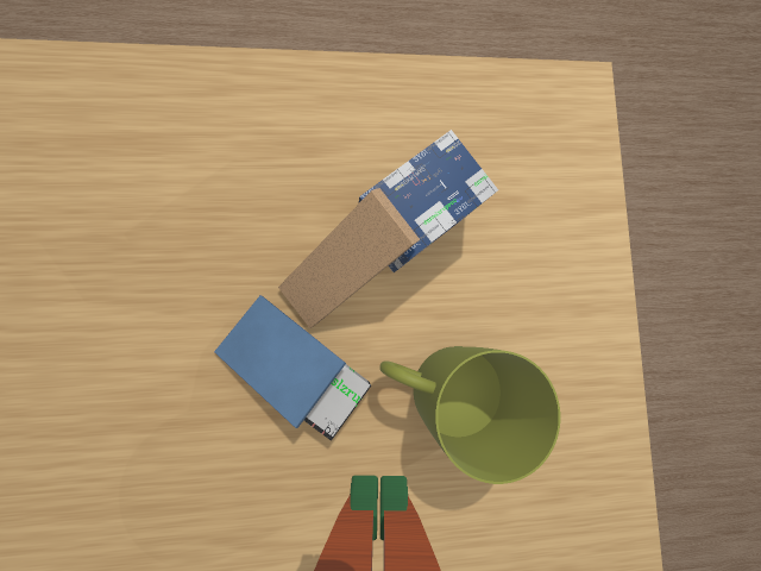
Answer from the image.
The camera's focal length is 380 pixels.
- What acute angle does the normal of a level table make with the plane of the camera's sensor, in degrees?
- 82 degrees.
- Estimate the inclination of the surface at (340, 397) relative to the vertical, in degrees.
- 90 degrees.
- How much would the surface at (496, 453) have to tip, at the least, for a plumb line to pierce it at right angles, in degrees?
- 88 degrees.
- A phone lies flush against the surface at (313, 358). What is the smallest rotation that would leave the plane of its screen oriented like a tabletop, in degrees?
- 21 degrees.
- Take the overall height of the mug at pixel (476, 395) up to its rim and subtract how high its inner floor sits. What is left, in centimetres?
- 9.2 cm.
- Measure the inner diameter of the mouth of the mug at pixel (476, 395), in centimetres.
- 9.0 cm.
